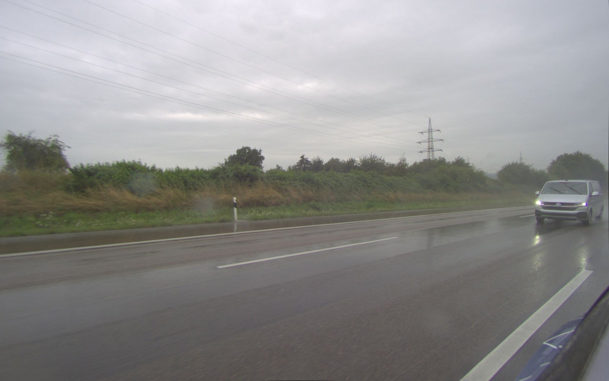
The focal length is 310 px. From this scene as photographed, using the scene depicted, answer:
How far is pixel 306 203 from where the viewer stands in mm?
21228

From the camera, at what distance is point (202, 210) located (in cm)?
1649

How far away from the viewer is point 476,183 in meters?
46.9

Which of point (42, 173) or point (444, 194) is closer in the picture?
point (42, 173)

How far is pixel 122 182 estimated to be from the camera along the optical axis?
53.2 ft

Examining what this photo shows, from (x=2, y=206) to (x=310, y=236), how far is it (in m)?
11.9

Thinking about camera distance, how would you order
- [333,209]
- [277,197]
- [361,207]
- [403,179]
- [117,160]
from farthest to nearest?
[403,179], [361,207], [333,209], [277,197], [117,160]

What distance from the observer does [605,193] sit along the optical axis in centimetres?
1533

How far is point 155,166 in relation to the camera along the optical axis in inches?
787

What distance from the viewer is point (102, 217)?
44.1 ft

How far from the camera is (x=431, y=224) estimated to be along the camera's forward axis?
42.1ft

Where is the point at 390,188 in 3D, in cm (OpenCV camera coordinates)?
(862, 11, 3005)

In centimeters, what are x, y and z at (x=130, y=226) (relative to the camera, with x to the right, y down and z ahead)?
(-641, 144, 1189)

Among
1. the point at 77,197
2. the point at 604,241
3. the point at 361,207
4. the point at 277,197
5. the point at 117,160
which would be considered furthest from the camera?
the point at 361,207

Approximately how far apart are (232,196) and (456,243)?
12.9 meters

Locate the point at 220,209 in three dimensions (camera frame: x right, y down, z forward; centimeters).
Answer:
(-429, 117, 1688)

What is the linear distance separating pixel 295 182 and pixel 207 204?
8.01 meters

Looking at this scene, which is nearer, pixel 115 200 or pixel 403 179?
pixel 115 200

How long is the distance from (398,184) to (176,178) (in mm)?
21951

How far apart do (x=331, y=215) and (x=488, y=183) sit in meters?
40.6

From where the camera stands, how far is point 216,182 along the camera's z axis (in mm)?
19962

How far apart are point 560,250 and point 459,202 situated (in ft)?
94.9

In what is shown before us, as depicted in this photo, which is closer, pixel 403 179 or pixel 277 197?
pixel 277 197
